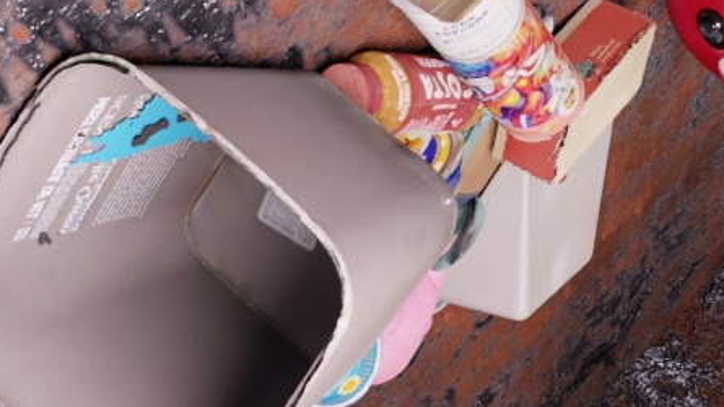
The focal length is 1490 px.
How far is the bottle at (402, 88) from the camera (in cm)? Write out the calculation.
Edges: (322, 72), (480, 112)
Real size ≈ 11.1 cm
Apparent size = √((480 − 322)² + (112 − 72)²) = 163 px
Depth = focal length × real size ÷ apparent size = 1490 × 11.1 ÷ 163 = 101.5 cm
